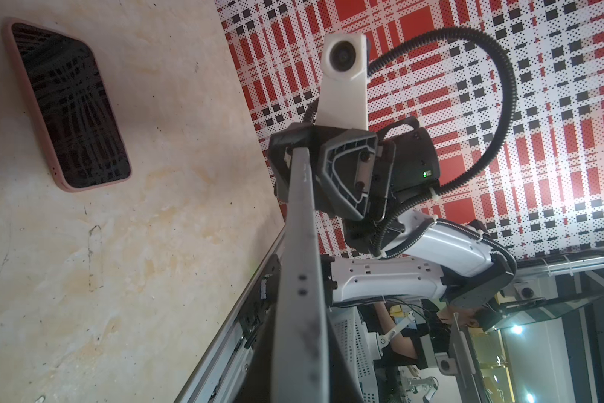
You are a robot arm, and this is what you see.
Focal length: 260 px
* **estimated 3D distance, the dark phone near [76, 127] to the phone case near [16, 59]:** 6 cm
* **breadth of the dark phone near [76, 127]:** 7 cm
